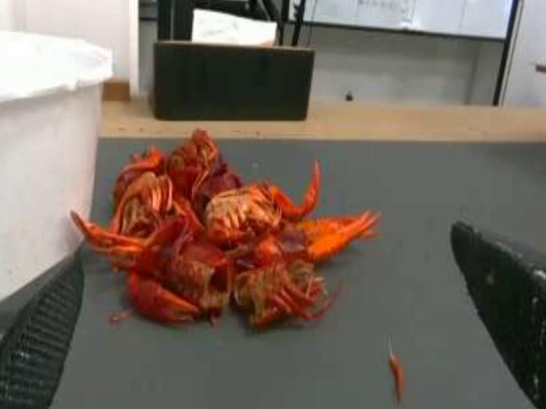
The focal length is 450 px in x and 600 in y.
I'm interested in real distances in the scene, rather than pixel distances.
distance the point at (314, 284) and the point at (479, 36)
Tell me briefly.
About 321 centimeters.

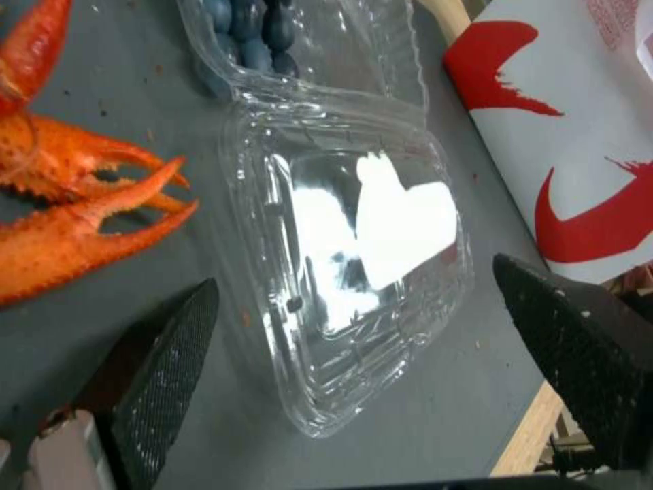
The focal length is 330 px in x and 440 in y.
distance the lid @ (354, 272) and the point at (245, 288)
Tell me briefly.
About 7 centimeters.

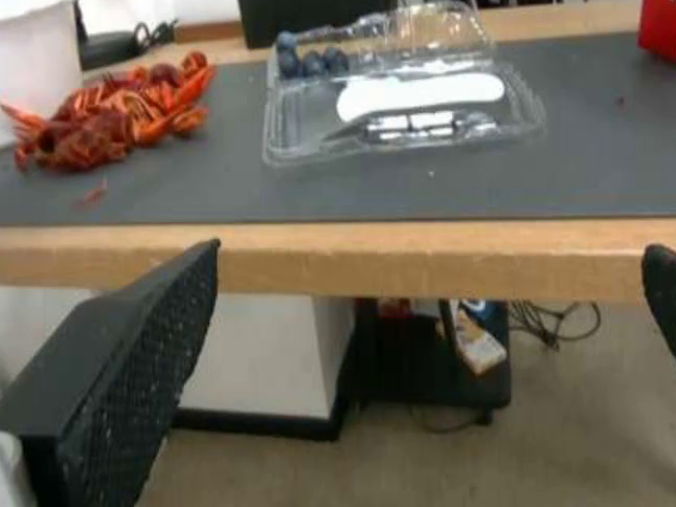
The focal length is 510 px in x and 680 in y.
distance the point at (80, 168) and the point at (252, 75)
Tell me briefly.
About 25 centimeters.

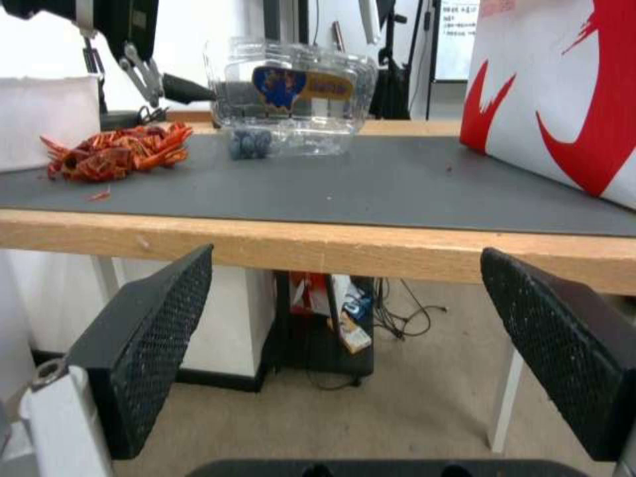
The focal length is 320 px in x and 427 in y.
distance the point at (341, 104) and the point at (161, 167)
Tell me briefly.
About 25 centimeters.

